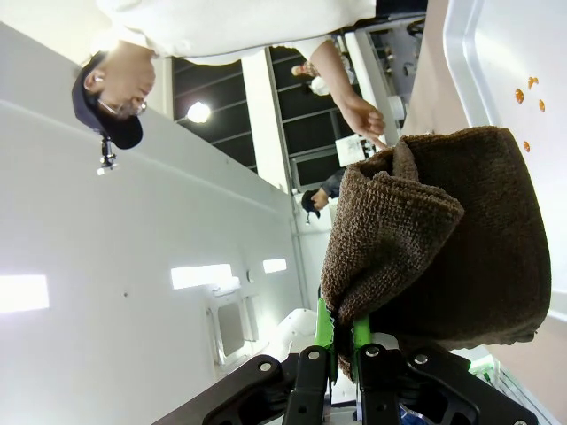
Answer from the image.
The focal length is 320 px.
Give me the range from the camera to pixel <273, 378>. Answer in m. 0.091
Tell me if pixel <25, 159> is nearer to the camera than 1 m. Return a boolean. False
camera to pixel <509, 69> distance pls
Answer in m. 0.245
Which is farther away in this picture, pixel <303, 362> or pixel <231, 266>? pixel <231, 266>
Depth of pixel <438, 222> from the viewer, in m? 0.095
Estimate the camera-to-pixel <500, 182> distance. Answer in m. 0.115
